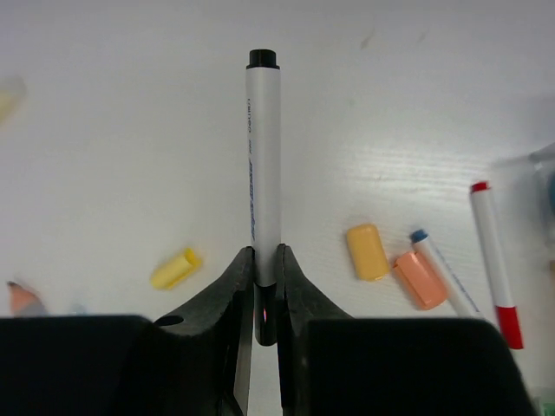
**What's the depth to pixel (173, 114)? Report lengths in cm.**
30.6 cm.

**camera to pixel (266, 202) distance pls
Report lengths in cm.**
13.4 cm.

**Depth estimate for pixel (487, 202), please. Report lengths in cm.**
25.7 cm.

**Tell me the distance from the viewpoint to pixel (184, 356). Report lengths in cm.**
4.6 cm.

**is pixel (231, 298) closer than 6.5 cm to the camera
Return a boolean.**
False

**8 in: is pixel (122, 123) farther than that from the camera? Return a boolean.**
True

